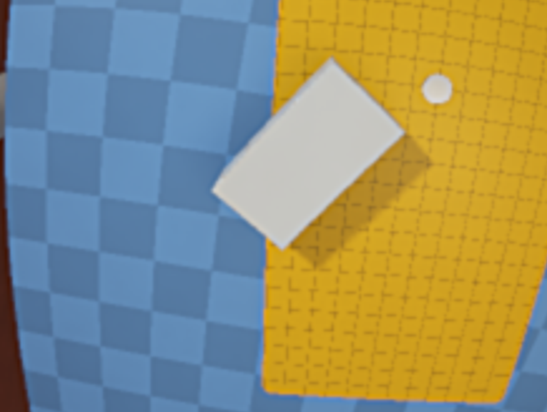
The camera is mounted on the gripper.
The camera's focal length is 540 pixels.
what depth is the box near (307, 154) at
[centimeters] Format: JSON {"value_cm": 38.7}
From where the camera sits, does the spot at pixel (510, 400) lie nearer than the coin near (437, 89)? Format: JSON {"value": false}
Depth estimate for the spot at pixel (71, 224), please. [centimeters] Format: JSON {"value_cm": 48.1}
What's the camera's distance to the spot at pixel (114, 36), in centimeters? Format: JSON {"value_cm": 42.0}
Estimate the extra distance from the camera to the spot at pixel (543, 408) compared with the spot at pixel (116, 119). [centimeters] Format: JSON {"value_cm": 7.3}
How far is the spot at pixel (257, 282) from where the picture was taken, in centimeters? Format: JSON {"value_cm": 48.8}
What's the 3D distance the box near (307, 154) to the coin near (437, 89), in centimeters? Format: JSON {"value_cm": 12.2}
